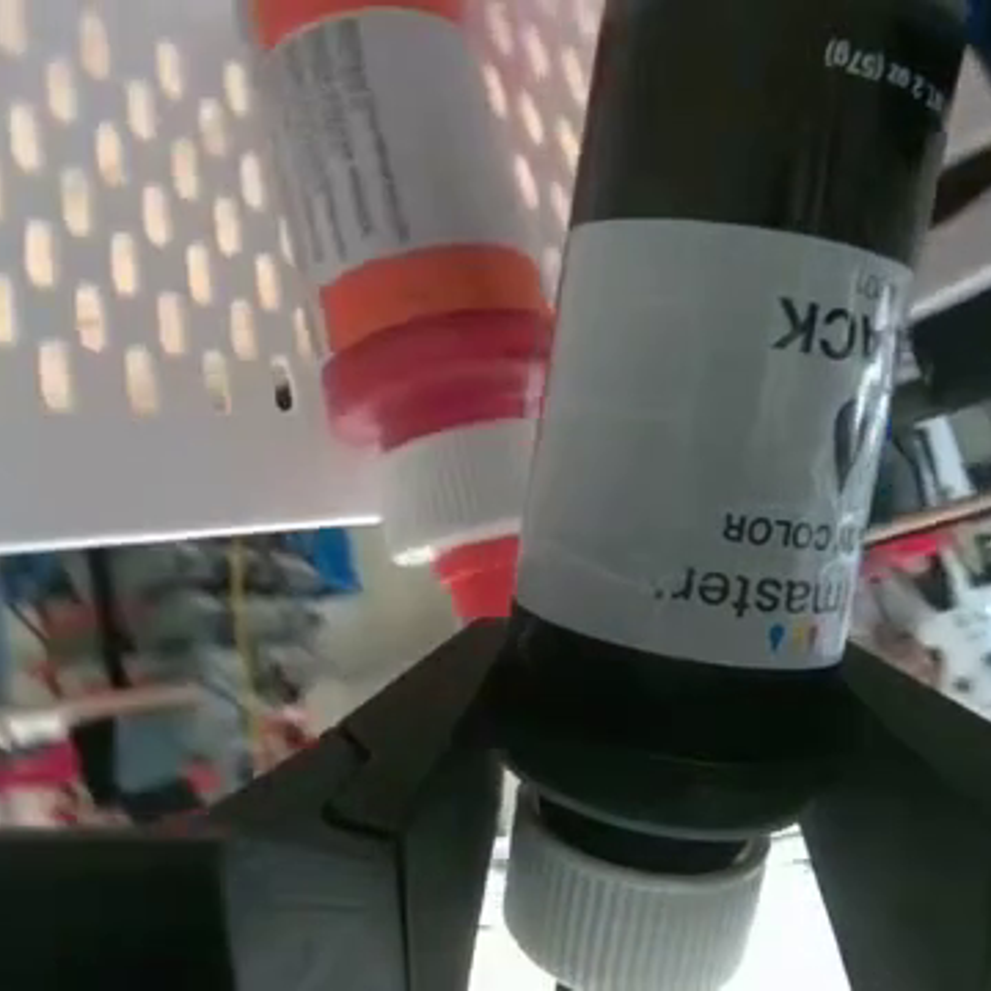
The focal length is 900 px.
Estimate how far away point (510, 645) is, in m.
0.09
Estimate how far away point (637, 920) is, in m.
0.09
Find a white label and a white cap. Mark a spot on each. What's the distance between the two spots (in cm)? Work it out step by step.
White label: at (714, 417), depth ~ 7.6 cm
White cap: at (623, 931), depth ~ 8.5 cm
Offset in the image plane ~ 4.9 cm
Depth offset = 8.5 - 7.6 = 0.9 cm
Straight-line distance = sqrt(offset in the image plane**2 + depth offset**2) = sqrt(4.9**2 + 0.9**2) = 5.0 cm
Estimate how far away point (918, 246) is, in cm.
8.0
